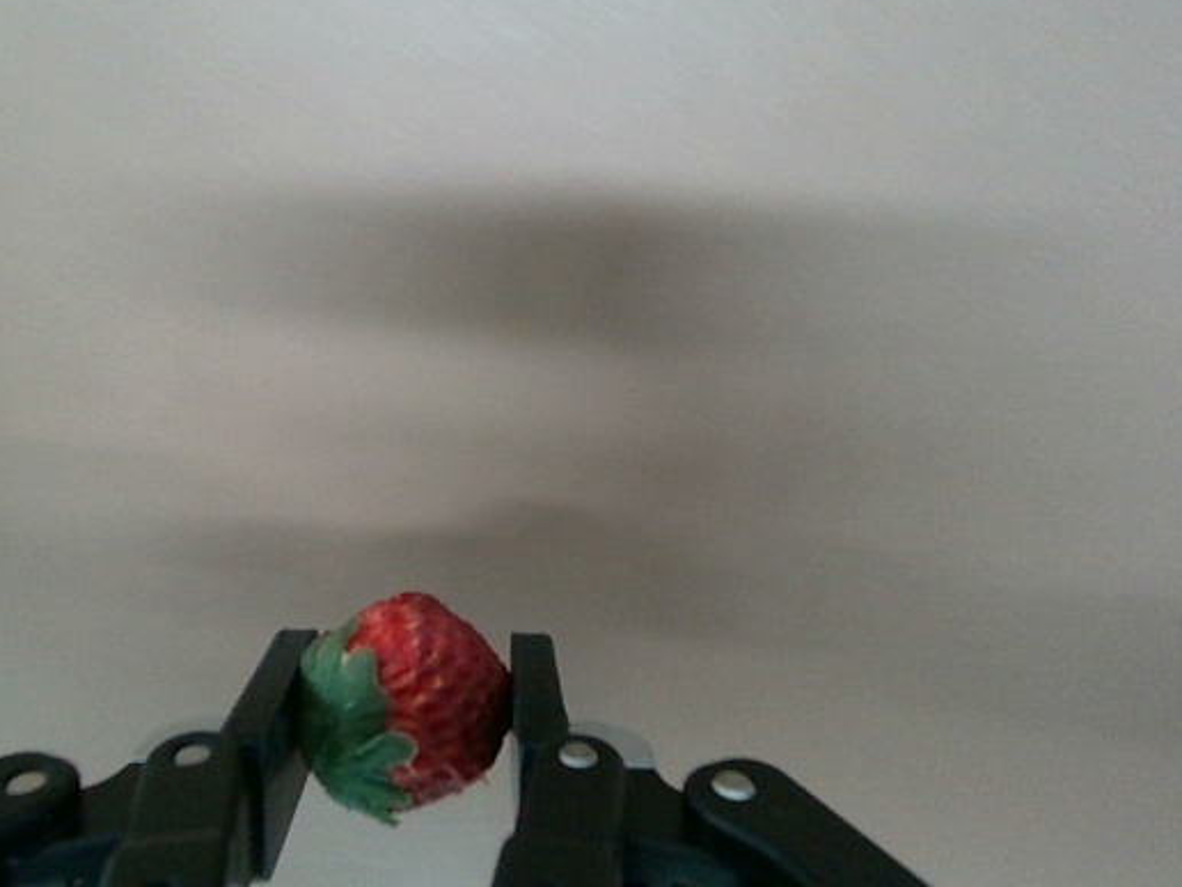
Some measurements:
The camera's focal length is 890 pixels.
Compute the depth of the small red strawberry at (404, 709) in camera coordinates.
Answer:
13.3 cm
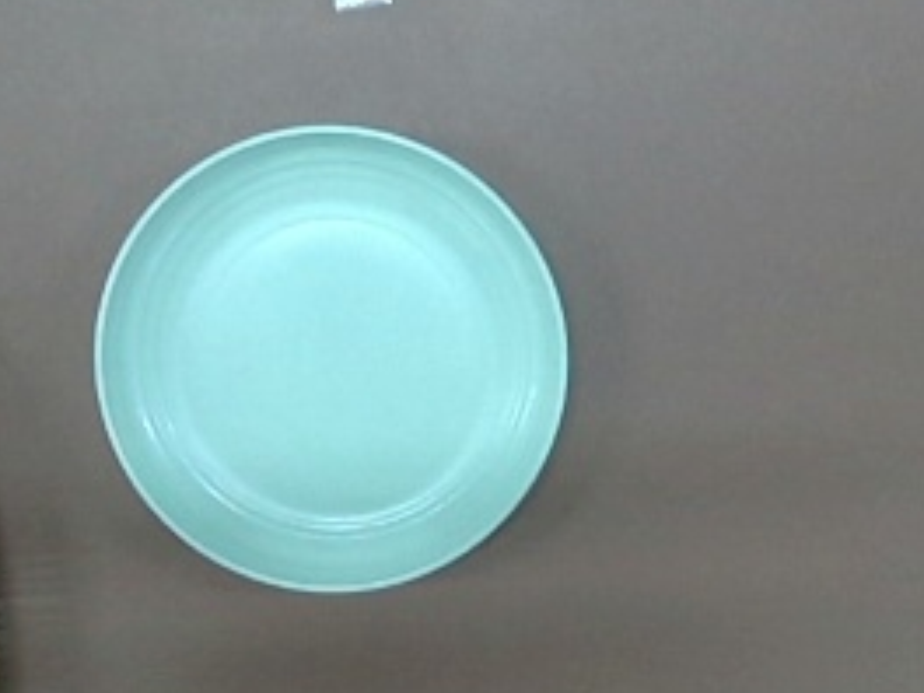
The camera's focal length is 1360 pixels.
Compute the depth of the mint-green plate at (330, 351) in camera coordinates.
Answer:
59.0 cm
